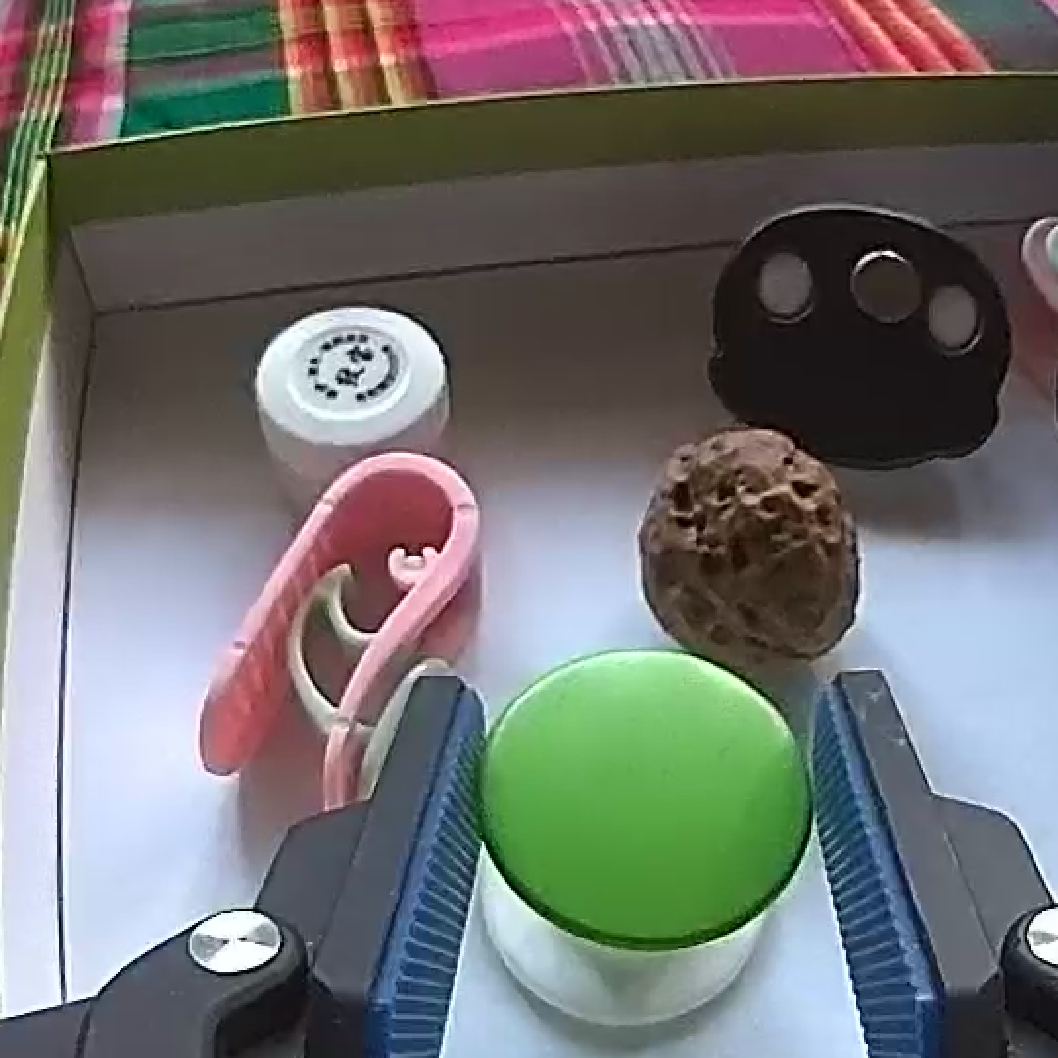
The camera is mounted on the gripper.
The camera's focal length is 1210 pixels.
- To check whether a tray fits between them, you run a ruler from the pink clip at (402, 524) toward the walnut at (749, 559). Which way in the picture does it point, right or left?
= right
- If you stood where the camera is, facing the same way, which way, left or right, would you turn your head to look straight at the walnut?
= right
